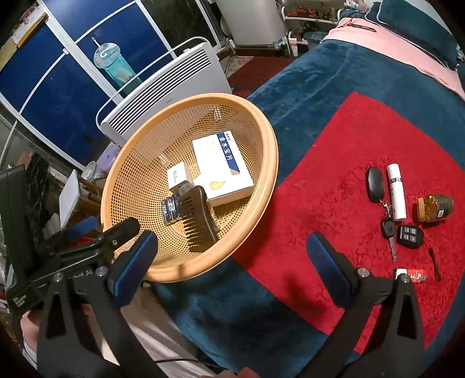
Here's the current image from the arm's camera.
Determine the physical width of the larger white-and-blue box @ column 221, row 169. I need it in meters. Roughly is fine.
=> 0.06 meters.
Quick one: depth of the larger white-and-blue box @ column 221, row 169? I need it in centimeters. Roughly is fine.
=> 24 centimeters.
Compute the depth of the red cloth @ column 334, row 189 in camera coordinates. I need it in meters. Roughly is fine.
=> 0.23 meters.
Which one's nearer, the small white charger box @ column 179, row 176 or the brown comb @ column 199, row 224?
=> The brown comb.
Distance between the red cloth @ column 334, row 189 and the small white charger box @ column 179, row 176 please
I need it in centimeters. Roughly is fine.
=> 25 centimeters.
